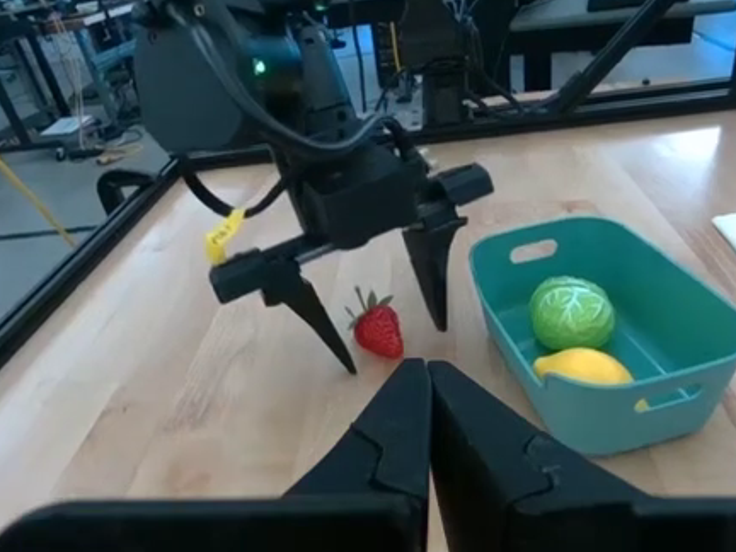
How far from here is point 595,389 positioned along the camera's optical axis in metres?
0.241

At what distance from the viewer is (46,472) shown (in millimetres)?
326

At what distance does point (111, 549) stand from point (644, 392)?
0.819 feet

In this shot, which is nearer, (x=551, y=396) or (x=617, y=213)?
(x=551, y=396)

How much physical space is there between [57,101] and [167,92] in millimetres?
4582

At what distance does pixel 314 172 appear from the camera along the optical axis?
0.962 feet

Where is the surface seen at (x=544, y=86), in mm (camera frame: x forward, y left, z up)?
(1067, -342, 367)

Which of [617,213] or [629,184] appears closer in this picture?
[617,213]

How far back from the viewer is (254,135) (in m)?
0.254

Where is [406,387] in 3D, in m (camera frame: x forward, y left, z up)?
(0.091, -0.006, -0.019)

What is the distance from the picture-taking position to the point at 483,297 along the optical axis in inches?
13.41

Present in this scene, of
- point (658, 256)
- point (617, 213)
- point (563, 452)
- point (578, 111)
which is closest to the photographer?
point (563, 452)

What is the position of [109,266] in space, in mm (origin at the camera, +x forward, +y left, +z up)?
(553, 256, 9)

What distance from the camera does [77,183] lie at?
3486mm

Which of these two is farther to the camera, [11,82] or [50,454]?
[11,82]

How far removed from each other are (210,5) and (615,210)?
1.283ft

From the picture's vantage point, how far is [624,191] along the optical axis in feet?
1.706

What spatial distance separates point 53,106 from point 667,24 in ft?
14.460

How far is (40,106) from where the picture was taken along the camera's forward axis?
411.7 cm

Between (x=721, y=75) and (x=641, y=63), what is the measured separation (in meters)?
0.138

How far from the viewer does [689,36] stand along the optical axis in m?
0.917

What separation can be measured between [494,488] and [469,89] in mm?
716

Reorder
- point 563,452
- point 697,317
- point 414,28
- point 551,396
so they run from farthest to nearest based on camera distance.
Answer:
point 414,28 > point 697,317 > point 551,396 > point 563,452
